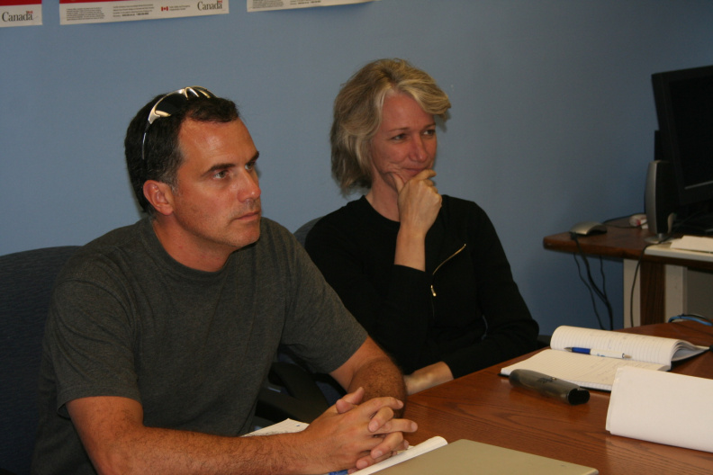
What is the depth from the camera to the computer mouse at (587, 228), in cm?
348.3
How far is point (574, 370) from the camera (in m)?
2.582
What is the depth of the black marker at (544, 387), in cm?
249.7
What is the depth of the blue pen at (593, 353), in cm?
262.9
